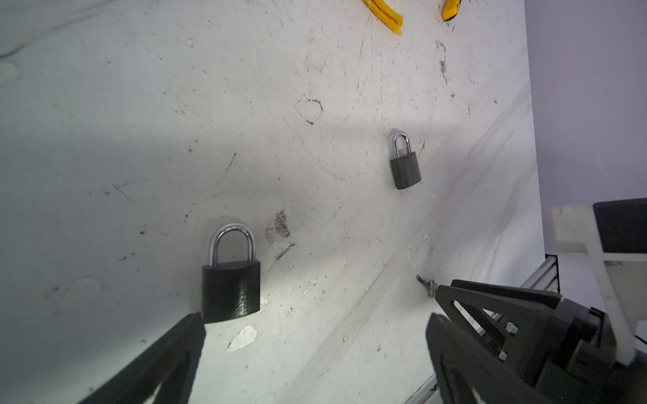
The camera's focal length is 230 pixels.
**Question:** in the image, relative to the grey padlock at (405, 172), is the black padlock at (230, 286) left or right?
**Answer:** left

**Question:** If the black padlock at (230, 286) were pushed to the grey padlock at (405, 172), would it move closer to the viewer or farther from the viewer?
**Answer:** farther

**Question:** Which direction in the image, down or up, should the grey padlock at (405, 172) be moved toward the black padlock at (230, 286)?
**Answer:** down

**Question:** Is the black padlock at (230, 286) broader than 5 cm?
**Answer:** no

